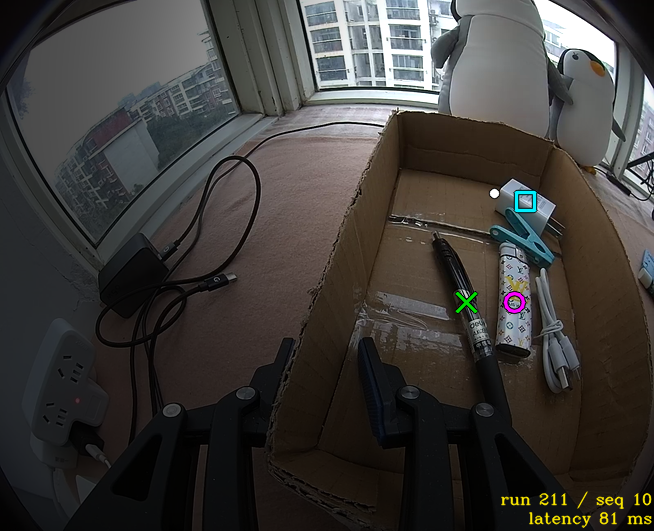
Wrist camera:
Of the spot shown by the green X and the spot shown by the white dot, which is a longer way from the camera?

the spot shown by the white dot

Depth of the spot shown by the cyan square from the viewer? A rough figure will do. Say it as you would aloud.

fourteen centimetres

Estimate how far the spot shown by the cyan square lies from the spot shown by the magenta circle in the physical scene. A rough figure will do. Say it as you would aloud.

nine centimetres

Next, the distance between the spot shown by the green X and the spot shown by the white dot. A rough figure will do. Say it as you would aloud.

fourteen centimetres

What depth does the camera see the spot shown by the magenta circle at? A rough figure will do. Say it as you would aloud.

eleven centimetres

